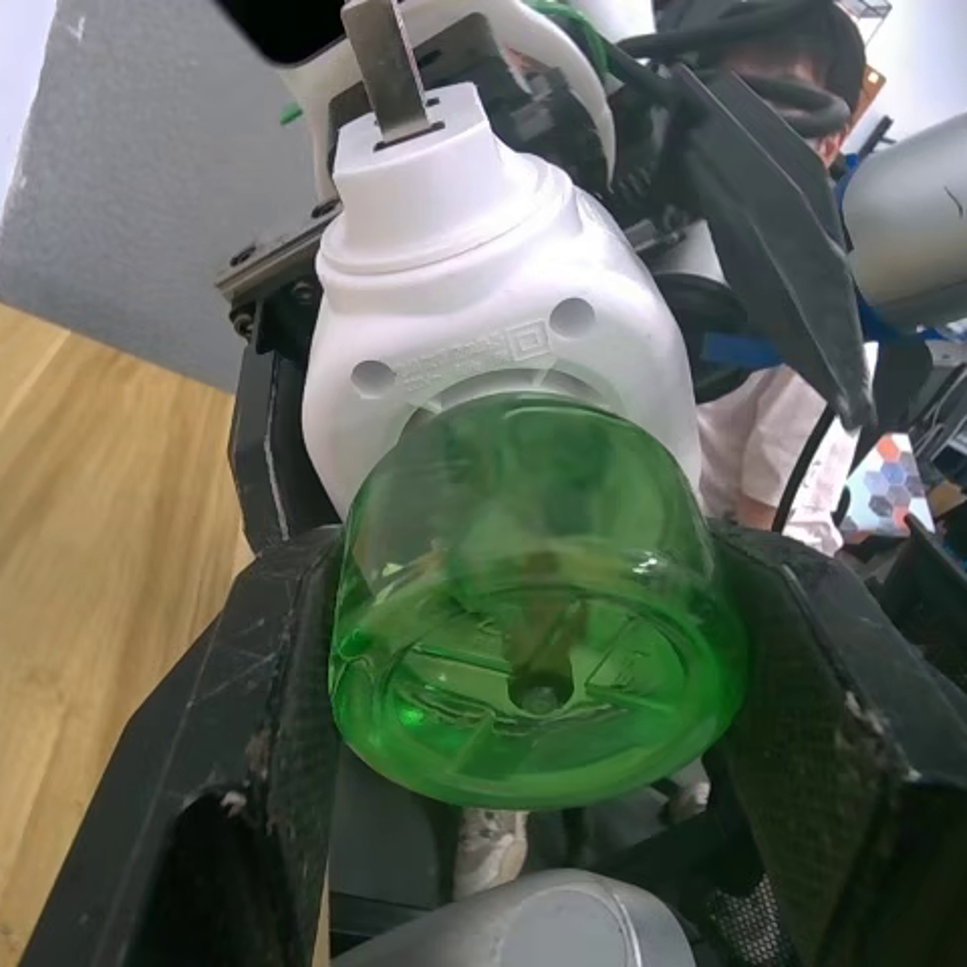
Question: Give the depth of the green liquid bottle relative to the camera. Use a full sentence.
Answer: The green liquid bottle lies at roughly 0.077m from the camera.

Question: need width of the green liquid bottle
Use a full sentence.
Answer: Measured across, the green liquid bottle comes to 0.040m.

